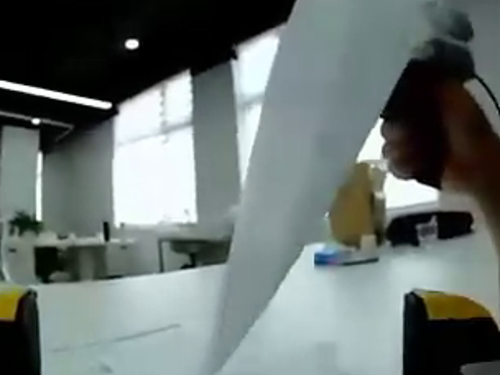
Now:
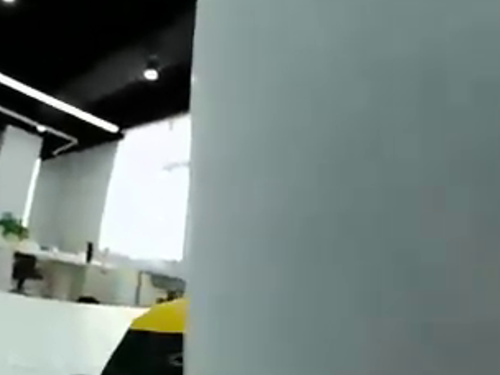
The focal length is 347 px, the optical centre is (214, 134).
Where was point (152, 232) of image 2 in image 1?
[162, 199]
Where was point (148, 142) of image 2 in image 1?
[143, 111]
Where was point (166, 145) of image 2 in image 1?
[162, 111]
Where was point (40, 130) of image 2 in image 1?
[35, 123]
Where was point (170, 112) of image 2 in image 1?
[160, 78]
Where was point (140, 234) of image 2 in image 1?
[153, 203]
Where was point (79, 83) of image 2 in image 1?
[65, 68]
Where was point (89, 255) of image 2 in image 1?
[107, 234]
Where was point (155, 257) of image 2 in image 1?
[171, 223]
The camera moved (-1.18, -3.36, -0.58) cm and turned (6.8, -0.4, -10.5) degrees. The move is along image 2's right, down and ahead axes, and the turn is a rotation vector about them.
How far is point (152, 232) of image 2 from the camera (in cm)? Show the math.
Match in image 1: (162, 199)
Lens distortion: small
Corrected for the turn = (162, 199) rotated by (-6.8, 0.4, 10.5) degrees = (148, 232)
Shift in x = 148 - 152 = -4 px, too small to triangulate
Depth by eye ≈ 398.2 cm
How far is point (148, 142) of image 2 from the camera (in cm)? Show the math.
Match in image 1: (143, 111)
Lens distortion: small
Corrected for the turn = (143, 111) rotated by (-6.8, 0.4, 10.5) degrees = (147, 140)
Shift in y = 140 - 142 = -2 px, too small to triangulate
Depth by eye ≈ 468.4 cm
